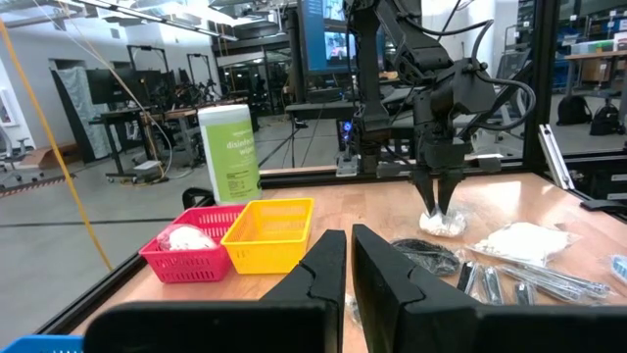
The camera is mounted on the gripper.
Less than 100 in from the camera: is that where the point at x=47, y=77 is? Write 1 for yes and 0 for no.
0

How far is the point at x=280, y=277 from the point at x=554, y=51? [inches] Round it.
27 in.

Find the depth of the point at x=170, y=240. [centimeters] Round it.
43 cm.

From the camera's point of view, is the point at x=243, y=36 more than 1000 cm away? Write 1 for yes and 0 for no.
0

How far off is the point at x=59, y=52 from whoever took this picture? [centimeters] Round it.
476 cm.

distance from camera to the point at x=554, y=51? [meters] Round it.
0.64 m.

